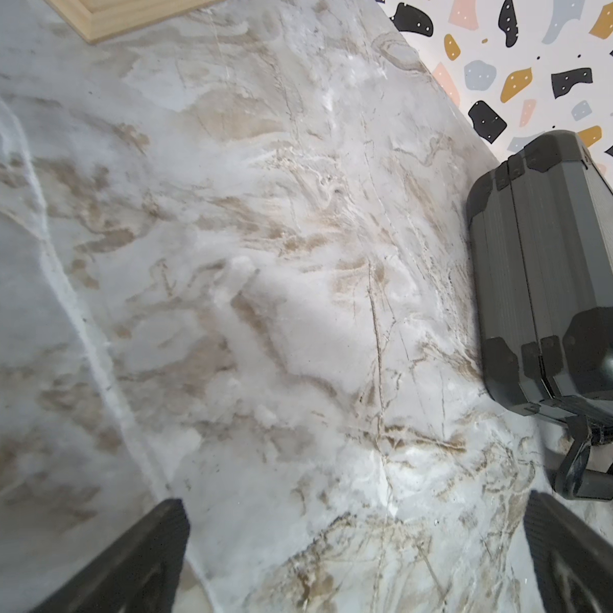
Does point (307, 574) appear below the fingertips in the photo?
Yes
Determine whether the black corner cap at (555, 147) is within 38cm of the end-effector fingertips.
Yes
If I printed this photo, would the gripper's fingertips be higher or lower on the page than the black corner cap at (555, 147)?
Lower
